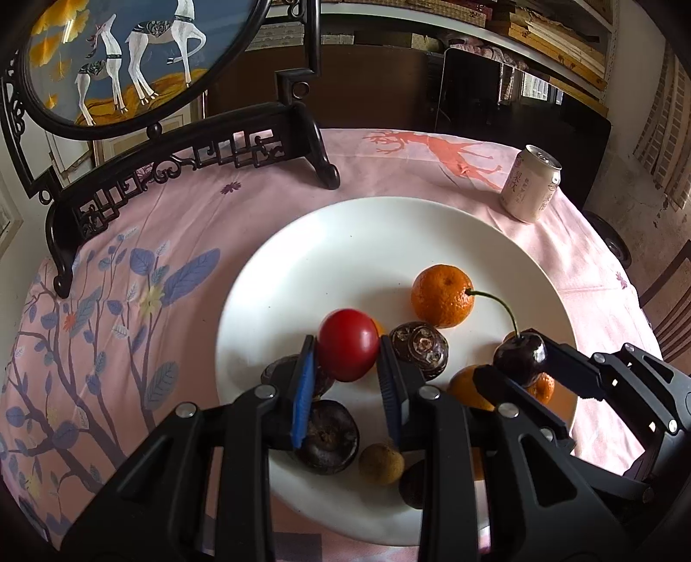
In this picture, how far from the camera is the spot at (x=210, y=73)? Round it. approximately 8 inches
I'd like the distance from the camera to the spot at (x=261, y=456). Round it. approximately 2 inches
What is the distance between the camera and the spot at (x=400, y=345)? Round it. approximately 6 inches
